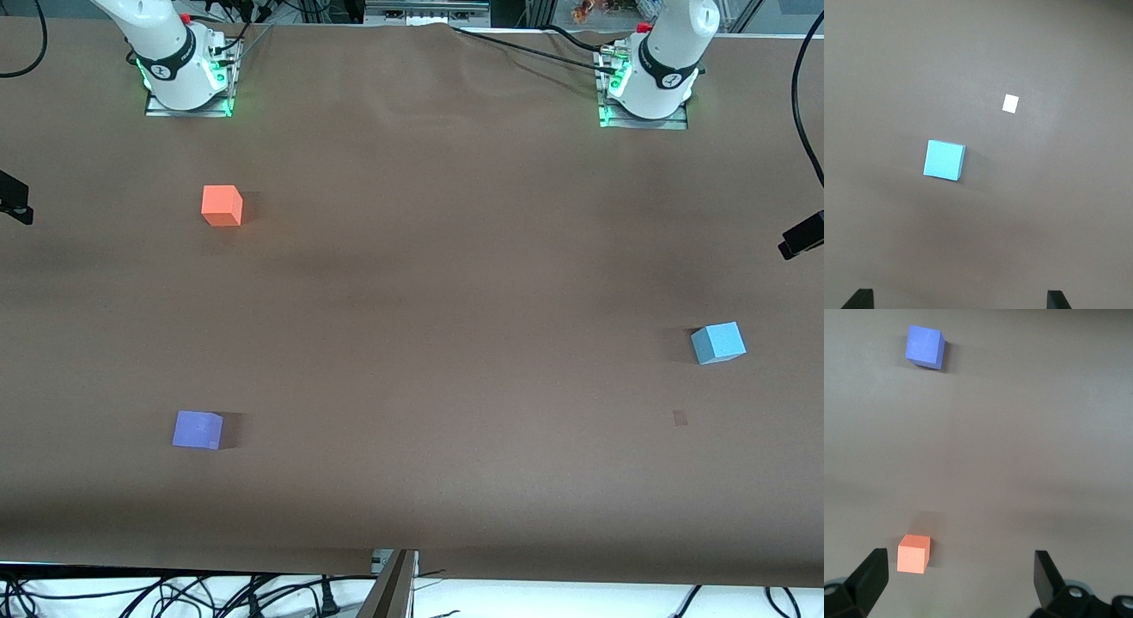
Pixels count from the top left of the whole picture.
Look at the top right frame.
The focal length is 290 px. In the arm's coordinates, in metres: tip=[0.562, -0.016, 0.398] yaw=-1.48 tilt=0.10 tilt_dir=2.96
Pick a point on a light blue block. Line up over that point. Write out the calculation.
Light blue block: pixel (943, 160)
Spot straight below the gripper: (980, 179)
Gap right in the image ≈ -0.059 m
Gap up in the image ≈ 0.042 m
Image right, in the arm's axes = (cos(yaw), sin(yaw)) = (cos(-1.48), sin(-1.48)) = (0.091, -0.996)
Image up, in the arm's axes = (-sin(yaw), cos(yaw)) = (0.996, 0.091)
Move = gap right · image right + gap up · image up = -0.059 · (0.091, -0.996) + 0.042 · (0.996, 0.091) = (0.036, 0.063) m
New position = tip + move = (0.562, -0.016) + (0.036, 0.063) = (0.598, 0.047) m
Distance to move = √(0.036² + 0.063²) = 0.073 m
Lined up already (within 0.02 m)? 0.073 ≥ 0.02, so no
